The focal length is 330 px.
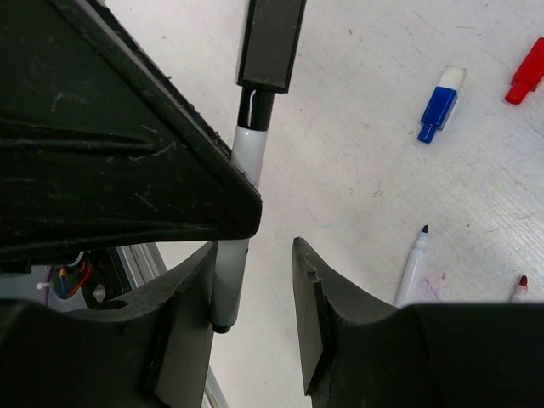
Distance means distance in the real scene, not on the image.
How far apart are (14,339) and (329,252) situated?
221 millimetres

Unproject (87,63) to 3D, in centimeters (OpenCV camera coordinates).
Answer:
(-3.7, -2.9, 6.6)

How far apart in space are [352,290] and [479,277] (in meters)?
0.143

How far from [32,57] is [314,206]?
20.7cm

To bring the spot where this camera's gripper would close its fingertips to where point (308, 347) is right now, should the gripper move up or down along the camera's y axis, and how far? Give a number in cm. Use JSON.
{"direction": "down", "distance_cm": 2.2}

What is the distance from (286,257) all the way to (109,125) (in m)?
0.203

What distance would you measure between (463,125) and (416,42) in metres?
0.068

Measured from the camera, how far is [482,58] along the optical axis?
0.664 ft

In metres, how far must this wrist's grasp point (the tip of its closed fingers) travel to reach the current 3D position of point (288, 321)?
0.127

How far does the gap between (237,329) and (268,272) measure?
0.188 feet

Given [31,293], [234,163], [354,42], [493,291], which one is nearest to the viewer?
[234,163]

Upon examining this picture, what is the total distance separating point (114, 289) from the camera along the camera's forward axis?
1.199ft

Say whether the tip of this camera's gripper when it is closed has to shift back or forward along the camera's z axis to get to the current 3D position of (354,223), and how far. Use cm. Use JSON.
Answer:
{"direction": "forward", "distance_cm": 8.5}

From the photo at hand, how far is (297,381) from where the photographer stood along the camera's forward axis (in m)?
0.244

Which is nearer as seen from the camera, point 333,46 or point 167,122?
point 167,122

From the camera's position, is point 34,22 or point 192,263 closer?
point 34,22

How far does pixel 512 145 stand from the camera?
190 mm

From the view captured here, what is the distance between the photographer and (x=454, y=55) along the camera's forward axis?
0.211 m

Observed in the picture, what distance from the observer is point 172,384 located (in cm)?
7.5

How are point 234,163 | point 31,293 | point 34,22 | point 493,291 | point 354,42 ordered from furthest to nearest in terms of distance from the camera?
point 31,293 → point 354,42 → point 493,291 → point 234,163 → point 34,22

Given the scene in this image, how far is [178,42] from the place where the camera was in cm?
35.9

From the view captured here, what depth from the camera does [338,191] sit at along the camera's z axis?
24.4 cm

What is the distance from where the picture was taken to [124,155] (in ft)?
0.245

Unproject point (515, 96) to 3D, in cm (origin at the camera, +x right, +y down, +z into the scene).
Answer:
(13.6, -6.3, 18.4)

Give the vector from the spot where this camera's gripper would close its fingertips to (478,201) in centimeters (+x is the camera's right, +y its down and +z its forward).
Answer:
(12.8, -2.1, 4.6)

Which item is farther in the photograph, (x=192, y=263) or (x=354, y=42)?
(x=354, y=42)

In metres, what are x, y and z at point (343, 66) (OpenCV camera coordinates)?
(0.054, -0.108, 0.252)
